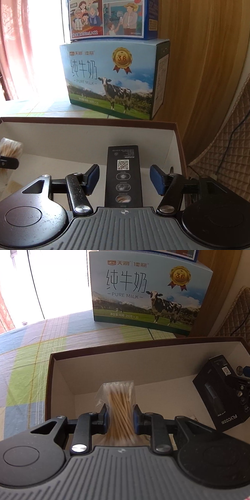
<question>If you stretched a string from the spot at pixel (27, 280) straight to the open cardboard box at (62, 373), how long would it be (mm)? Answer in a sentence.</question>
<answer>The 3D distance between the spot at pixel (27, 280) and the open cardboard box at (62, 373) comes to 1407 mm.</answer>
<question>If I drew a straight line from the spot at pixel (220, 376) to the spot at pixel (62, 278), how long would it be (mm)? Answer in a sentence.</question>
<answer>distance from the spot at pixel (220, 376) to the spot at pixel (62, 278) is roughly 1510 mm</answer>
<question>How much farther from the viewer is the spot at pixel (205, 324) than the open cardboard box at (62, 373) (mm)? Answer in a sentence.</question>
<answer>Measured from the camera, the spot at pixel (205, 324) sits behind the open cardboard box at (62, 373) by 476 mm.</answer>
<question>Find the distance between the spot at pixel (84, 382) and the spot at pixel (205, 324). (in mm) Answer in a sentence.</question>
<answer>As the crow flies, the spot at pixel (84, 382) to the spot at pixel (205, 324) is 738 mm.</answer>
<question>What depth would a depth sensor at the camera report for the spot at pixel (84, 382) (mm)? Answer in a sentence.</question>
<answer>Seen from the camera, the spot at pixel (84, 382) lies at a depth of 227 mm.</answer>
